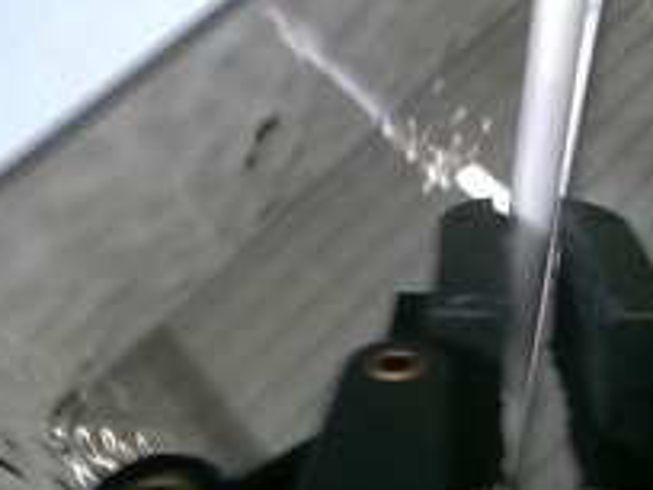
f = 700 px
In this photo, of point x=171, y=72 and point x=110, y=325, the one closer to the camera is point x=171, y=72.
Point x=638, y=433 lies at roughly seven centimetres from the camera.
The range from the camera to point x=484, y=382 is eight centimetres.
